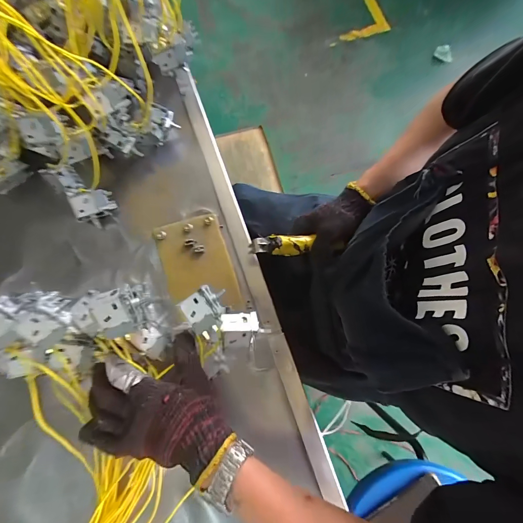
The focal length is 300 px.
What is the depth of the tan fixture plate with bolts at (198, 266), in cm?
43.8
